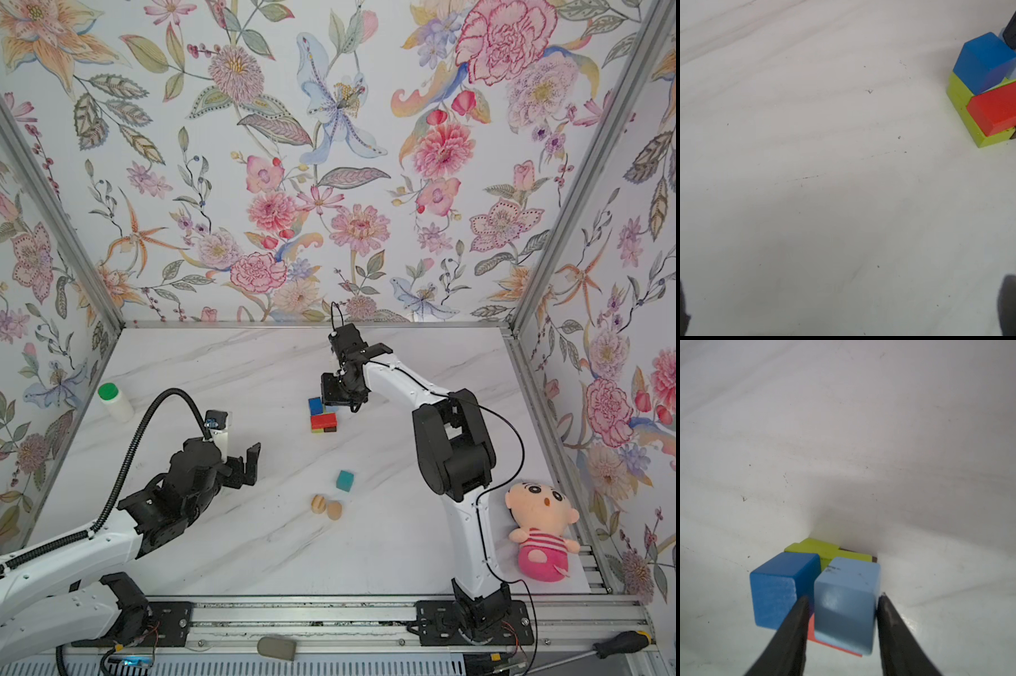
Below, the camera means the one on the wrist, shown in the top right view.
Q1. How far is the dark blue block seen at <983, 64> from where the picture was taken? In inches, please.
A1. 9.3

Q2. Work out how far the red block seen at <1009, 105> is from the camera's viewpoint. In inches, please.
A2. 10.1

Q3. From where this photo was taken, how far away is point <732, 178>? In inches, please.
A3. 10.0

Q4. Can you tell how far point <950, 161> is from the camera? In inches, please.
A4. 10.5

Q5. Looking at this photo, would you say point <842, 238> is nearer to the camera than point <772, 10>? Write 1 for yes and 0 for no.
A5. 1

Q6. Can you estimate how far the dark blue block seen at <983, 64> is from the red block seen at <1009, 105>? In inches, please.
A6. 1.7

